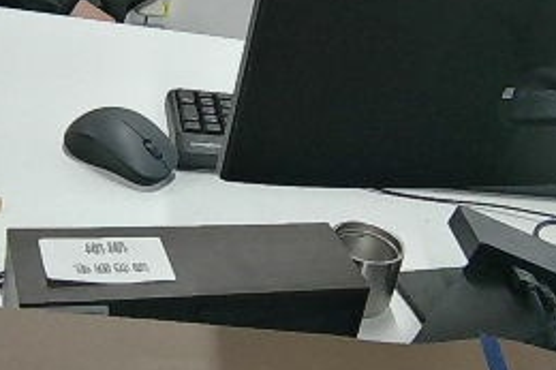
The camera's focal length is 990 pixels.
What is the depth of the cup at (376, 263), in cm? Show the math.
Physical span ≈ 6.2 cm
Edges: (363, 222), (389, 299)
Span in pixels = √((389 − 363)² + (299 − 222)²) = 81 px
Depth = focal length × physical span ÷ span in pixels = 990 × 6.2 ÷ 81 = 75.8 cm
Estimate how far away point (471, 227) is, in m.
0.741
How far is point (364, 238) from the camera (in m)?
0.745
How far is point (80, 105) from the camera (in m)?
0.955
